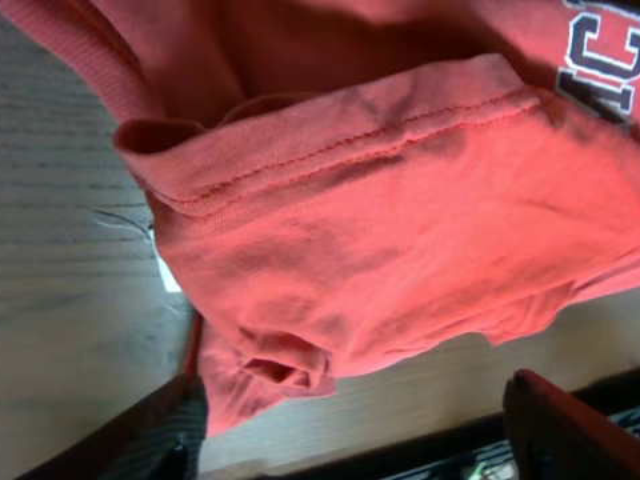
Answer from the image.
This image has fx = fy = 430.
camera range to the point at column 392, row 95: 4.2 inches
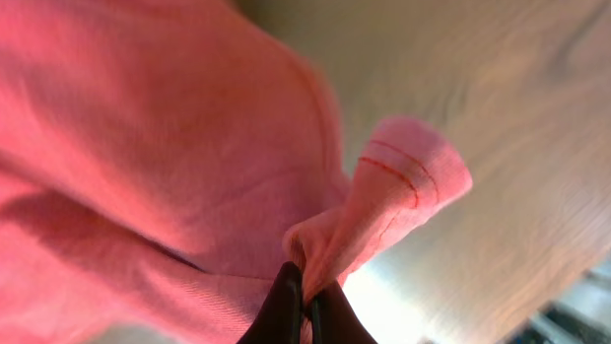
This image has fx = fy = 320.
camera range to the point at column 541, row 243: 13.9 inches
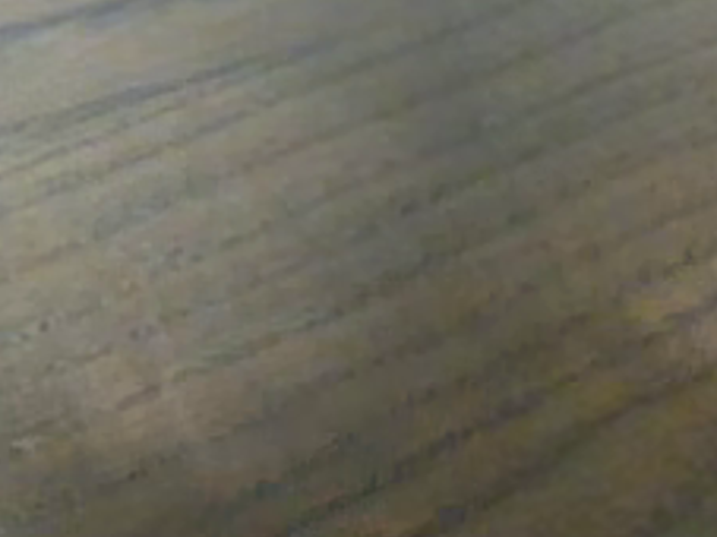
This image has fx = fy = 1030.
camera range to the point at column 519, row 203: 4.7 inches
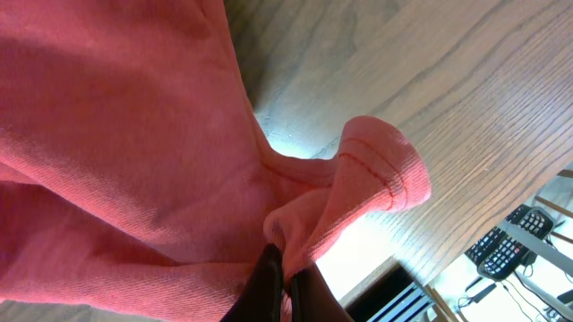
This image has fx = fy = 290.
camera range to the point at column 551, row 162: 11.6 inches
